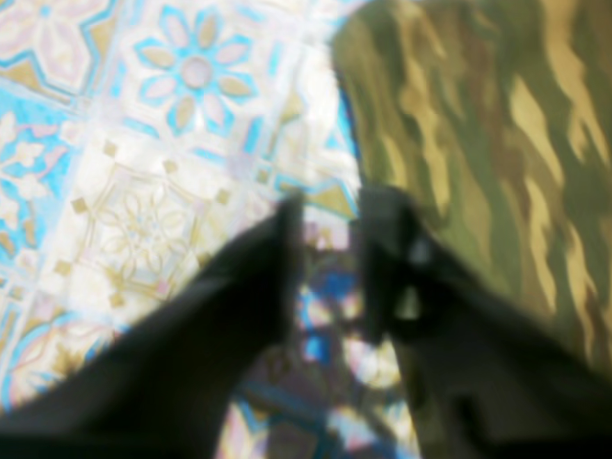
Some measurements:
- What's the depth to pixel (287, 156) in m?
- 0.201 m.
- How far does pixel (138, 97) lie from the point of view of this shot in m?
- 0.217 m.
- Depth to pixel (222, 213), please. Measure in m.
- 0.205 m.
- What's the depth of pixel (77, 40) in this frame in m?
- 0.225 m.
